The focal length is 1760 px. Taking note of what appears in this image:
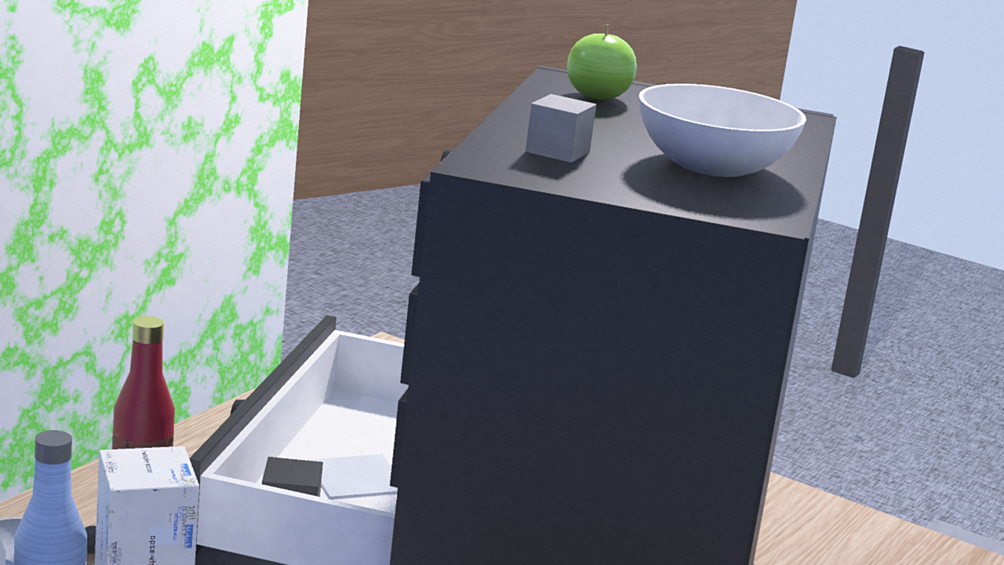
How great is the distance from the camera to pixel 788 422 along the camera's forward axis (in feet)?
14.573

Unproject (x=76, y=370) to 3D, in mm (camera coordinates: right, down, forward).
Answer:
(-514, 107, 2123)

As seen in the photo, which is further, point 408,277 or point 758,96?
point 408,277

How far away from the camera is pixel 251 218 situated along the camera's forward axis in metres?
2.335

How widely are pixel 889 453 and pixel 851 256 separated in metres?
1.518

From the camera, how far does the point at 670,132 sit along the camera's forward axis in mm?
1433

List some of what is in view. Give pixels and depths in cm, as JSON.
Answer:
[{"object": "bottle", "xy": [51, 508], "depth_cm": 146.5}, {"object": "tile", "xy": [356, 476], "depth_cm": 171.2}]

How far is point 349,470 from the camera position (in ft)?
5.650

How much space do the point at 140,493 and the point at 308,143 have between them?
423.1 centimetres

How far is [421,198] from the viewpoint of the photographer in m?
1.411

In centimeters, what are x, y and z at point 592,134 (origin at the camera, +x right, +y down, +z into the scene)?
(7.9, -13.0, 154.2)

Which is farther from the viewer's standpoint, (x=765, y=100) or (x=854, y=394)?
(x=854, y=394)

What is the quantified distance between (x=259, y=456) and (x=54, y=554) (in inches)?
10.26

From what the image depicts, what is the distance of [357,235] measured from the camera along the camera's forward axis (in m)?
5.393

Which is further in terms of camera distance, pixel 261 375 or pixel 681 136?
pixel 261 375

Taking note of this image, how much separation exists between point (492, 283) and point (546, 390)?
98 mm

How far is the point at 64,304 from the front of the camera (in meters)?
2.072

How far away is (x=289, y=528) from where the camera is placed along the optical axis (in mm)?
1540
